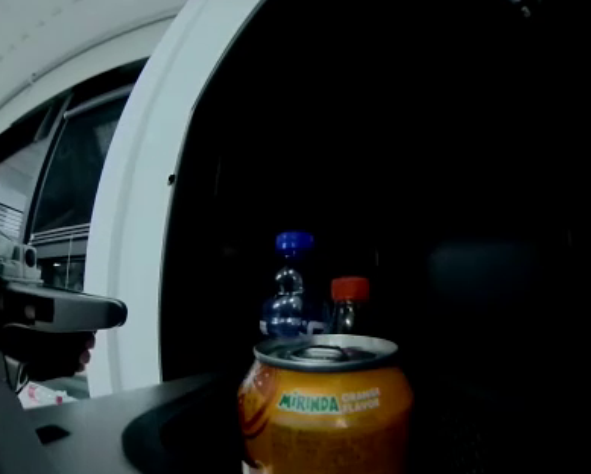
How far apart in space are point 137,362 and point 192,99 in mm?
735

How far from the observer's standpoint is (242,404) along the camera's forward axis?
0.067 metres

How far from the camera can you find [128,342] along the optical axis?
468 mm

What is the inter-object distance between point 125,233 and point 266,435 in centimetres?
65.5

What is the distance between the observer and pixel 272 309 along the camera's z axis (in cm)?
19.1

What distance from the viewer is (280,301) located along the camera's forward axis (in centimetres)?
19.3

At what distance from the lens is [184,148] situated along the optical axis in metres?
0.224

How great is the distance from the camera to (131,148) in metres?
0.593

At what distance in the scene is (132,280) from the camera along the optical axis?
0.508 m

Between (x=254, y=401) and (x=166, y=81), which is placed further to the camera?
(x=166, y=81)

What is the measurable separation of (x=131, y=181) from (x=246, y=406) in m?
0.714

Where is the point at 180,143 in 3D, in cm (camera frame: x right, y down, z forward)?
(-32.1, -25.9, 59.9)

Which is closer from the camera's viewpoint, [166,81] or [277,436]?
[277,436]

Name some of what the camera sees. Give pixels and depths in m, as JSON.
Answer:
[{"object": "orange can", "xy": [325, 462], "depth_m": 0.050}]

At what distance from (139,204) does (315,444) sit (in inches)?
26.57

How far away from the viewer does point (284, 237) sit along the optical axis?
0.215m

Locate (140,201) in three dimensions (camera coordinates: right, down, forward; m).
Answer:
(-0.409, -0.099, 0.562)
